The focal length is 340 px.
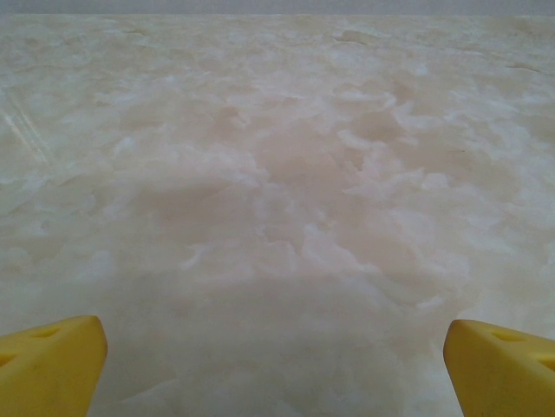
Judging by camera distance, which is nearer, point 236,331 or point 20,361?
point 20,361

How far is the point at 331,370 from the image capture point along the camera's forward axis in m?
0.143

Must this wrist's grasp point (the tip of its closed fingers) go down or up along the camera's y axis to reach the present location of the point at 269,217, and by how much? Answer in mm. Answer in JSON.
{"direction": "up", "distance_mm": 31}

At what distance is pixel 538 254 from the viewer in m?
0.181

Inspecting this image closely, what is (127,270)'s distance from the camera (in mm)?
171

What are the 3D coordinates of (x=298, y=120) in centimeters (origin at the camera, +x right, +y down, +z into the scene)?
(2.0, -6.7, 25.1)

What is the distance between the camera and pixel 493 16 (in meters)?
0.380

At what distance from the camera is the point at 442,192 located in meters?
0.209

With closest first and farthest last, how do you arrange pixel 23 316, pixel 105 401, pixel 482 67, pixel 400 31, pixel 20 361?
pixel 20 361 < pixel 105 401 < pixel 23 316 < pixel 482 67 < pixel 400 31

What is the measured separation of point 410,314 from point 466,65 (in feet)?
0.858

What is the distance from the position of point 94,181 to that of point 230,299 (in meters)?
0.117

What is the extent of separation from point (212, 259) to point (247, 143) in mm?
92

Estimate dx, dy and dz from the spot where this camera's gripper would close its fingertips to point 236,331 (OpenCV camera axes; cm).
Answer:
(-1.7, 1.9, 5.9)

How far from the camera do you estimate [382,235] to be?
7.38 inches

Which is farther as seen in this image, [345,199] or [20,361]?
[345,199]

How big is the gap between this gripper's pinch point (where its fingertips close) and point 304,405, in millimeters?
60

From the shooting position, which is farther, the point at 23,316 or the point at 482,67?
the point at 482,67

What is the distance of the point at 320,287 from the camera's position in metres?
0.167

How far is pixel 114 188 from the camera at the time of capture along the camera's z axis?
0.674 feet

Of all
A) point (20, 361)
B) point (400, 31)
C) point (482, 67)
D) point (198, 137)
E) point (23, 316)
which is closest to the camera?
point (20, 361)

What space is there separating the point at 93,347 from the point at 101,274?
0.087 metres

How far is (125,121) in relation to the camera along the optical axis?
0.811ft

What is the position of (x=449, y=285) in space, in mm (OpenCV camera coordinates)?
(89, 37, 169)

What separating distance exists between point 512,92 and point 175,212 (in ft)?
0.947

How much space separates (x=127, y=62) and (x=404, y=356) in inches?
12.27

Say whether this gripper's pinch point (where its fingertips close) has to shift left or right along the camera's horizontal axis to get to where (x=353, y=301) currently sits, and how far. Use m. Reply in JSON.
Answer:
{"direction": "right", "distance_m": 0.038}

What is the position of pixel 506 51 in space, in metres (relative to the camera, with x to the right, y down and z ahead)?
(0.228, -0.155, 0.327)
